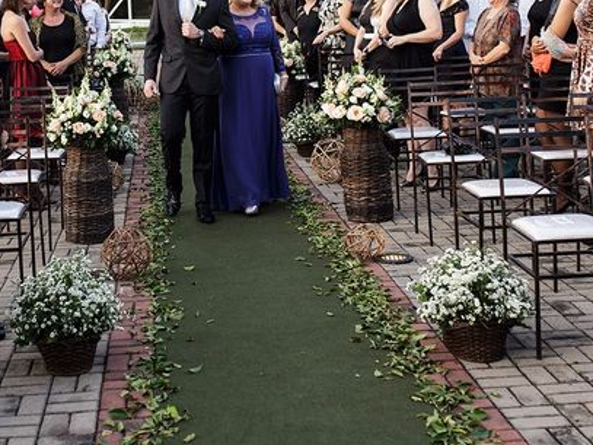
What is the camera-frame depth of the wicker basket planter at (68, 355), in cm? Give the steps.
Opposite edges: (36, 348), (100, 339)
True size across the view ≈ 32.4 cm
Apparent size = sqrt((100 - 36)^2 + (348 - 339)^2) = 65 px
Focal length ≈ 1080 px
Depth = focal length * true size / apparent size = 1080 * 32.4 / 65 = 538.3 cm
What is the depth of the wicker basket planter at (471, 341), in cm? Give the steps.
Opposite edges: (442, 340), (506, 340)
True size across the view ≈ 32.3 cm
Apparent size = 506 - 442 = 64 px
Depth = focal length * true size / apparent size = 1080 * 32.3 / 64 = 545.1 cm
